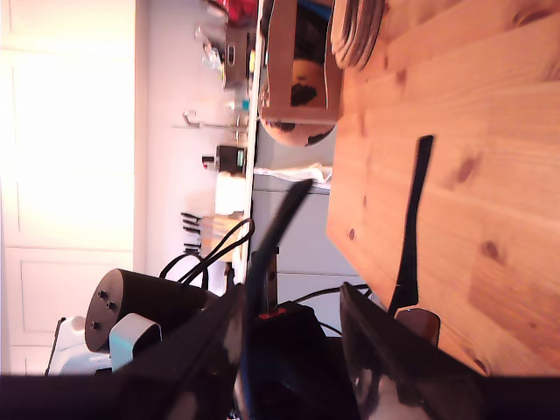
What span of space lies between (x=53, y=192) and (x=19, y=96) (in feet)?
1.763

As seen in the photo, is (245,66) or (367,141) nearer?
(367,141)

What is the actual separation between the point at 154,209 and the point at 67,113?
710mm

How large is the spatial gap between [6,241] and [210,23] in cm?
169.6

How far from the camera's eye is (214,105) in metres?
2.352

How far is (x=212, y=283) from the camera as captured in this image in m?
2.584

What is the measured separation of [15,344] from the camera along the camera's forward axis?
94.00 inches

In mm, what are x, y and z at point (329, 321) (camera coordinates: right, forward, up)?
(247, 2243, -619)

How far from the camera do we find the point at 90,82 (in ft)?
7.014

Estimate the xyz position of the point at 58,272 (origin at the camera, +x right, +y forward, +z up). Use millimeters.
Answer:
(-1335, 2335, -354)

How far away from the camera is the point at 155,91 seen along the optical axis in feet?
7.577

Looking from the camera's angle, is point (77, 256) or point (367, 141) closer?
point (367, 141)

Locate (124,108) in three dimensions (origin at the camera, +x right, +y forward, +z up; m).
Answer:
(-0.884, 2.182, 0.571)

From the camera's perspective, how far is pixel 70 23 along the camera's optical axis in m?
2.060

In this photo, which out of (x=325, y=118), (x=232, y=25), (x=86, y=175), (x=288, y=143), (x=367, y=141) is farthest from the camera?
(x=86, y=175)

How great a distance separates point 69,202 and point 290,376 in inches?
93.70

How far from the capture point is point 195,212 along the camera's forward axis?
250.0cm

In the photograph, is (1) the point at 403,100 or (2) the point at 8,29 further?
(2) the point at 8,29

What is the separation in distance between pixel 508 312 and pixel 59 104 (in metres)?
2.404

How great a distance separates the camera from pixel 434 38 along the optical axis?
1.508 feet

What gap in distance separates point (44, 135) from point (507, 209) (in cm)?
242.9

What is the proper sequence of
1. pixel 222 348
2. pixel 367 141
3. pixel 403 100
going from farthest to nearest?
pixel 367 141 → pixel 403 100 → pixel 222 348

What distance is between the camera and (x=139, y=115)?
7.362 feet
